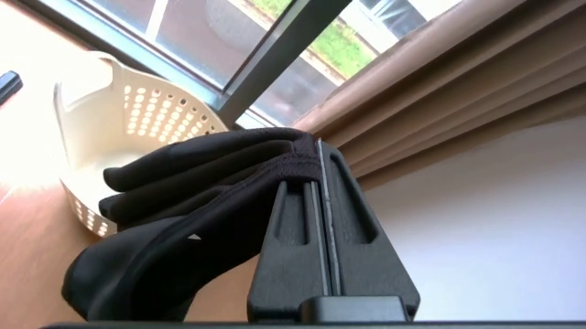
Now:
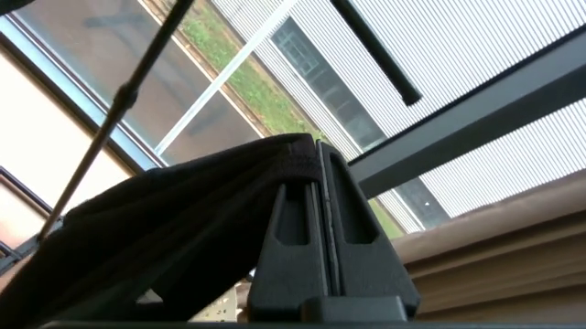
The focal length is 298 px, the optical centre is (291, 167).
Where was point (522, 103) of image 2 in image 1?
out of view
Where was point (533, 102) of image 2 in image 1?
out of view
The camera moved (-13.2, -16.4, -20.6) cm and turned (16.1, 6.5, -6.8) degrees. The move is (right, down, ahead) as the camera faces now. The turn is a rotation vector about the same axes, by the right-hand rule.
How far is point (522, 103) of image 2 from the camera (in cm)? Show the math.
In image 1: out of view, so can't triangulate
Depth by eye ≈ 44.9 cm
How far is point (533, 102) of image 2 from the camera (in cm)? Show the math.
In image 1: out of view, so can't triangulate
Depth by eye ≈ 44.3 cm
